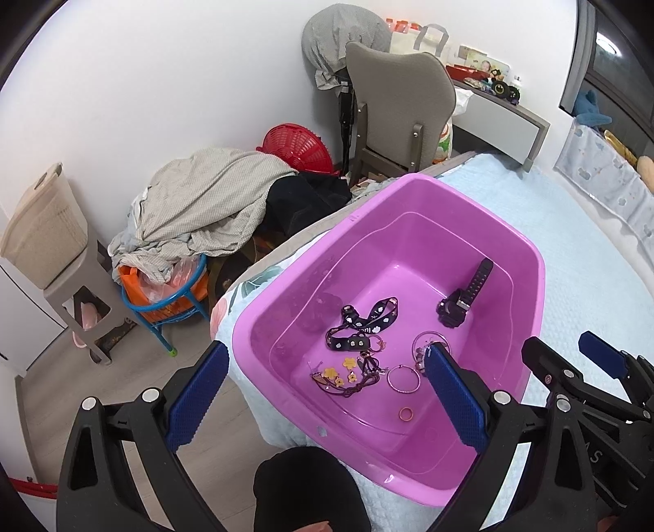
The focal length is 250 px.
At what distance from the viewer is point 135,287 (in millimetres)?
594

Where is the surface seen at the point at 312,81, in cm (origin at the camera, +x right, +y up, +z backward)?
(-7.7, 95.5, -97.9)

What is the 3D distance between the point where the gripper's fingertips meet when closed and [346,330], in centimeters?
25.9

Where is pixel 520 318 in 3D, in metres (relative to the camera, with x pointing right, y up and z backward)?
(0.240, -0.056, -0.241)

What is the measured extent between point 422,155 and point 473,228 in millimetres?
606

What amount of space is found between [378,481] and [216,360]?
0.457ft

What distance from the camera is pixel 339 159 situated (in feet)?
4.909

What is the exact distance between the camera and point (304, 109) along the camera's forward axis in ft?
3.551

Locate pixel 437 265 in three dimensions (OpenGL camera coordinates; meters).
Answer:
(0.194, 0.014, -0.412)

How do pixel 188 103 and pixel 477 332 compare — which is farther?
pixel 188 103

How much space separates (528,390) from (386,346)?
12.08 inches

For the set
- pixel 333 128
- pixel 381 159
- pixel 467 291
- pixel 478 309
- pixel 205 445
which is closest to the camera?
pixel 467 291

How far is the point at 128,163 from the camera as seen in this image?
26.82 inches

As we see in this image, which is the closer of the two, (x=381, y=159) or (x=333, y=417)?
(x=333, y=417)

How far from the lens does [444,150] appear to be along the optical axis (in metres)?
0.809

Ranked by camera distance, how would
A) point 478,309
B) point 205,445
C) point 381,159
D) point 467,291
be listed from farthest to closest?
point 381,159
point 205,445
point 478,309
point 467,291

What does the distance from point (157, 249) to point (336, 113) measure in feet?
3.806

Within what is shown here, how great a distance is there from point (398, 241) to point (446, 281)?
0.114 metres

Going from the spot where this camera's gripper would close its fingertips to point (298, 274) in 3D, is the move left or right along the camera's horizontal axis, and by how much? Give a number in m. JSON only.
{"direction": "left", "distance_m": 0.026}

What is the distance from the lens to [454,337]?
15.17 inches

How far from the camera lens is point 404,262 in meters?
0.457

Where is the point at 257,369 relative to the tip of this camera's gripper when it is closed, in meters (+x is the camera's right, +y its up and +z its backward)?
(-0.053, -0.037, -0.044)

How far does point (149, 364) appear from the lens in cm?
79.3

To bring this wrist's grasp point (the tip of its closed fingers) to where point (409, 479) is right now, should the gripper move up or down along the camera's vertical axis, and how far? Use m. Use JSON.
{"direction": "down", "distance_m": 0.113}

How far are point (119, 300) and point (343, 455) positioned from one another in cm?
101.9

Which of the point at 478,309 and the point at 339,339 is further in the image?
the point at 478,309

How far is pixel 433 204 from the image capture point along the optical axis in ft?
1.153
